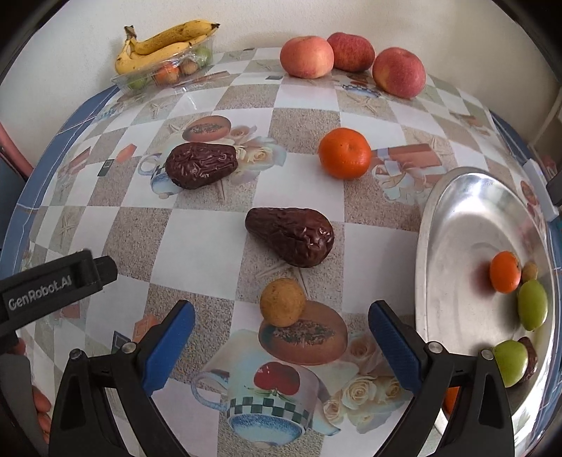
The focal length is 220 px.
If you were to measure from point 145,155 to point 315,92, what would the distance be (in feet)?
0.65

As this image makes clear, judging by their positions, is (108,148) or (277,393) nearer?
(277,393)

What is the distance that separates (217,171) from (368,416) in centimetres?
19.9

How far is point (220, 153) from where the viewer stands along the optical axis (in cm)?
14.5

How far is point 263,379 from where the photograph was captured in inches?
4.25

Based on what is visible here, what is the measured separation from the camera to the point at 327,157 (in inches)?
5.50

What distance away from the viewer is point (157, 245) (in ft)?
0.47

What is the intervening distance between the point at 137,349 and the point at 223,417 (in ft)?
0.26

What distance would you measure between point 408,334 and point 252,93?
0.26 meters

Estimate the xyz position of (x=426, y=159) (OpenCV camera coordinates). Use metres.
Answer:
(0.140, -0.078, 0.160)

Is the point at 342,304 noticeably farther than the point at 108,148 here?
No

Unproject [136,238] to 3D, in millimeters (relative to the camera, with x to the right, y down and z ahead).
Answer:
(-116, -2, 147)

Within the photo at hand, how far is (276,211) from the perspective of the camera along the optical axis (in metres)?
0.12

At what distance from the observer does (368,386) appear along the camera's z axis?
10.2cm

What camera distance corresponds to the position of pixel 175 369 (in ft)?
0.36

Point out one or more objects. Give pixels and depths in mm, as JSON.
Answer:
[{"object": "small tan round fruit", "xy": [282, 307], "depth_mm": 104}, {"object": "orange", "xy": [345, 153], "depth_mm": 132}, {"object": "wrinkled dark fruit", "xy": [290, 242], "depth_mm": 114}, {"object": "steel plate", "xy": [453, 225], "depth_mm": 137}]

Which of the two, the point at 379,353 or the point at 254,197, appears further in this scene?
the point at 254,197

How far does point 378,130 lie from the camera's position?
174 mm
